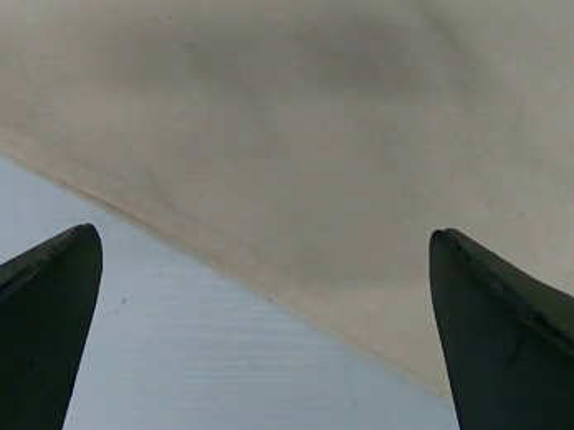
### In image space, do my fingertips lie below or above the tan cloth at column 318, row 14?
below

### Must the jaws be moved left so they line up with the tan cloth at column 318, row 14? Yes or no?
no

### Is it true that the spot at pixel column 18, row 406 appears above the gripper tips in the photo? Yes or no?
no

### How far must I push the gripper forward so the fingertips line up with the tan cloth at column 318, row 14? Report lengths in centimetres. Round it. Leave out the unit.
9

